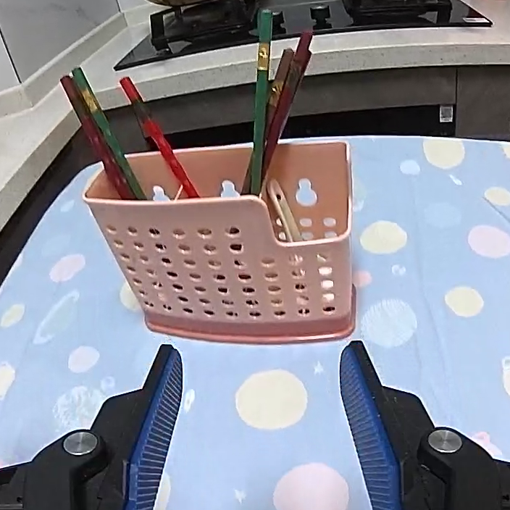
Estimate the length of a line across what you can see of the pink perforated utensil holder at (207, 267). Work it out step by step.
Physical size ≈ 15.8 cm
Edge pixels: (214, 147), (226, 341)
Size in pixels = √((226 − 214)² + (341 − 147)²) = 194 px
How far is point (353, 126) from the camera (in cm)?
79.1
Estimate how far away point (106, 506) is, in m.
0.065
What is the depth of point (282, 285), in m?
0.320
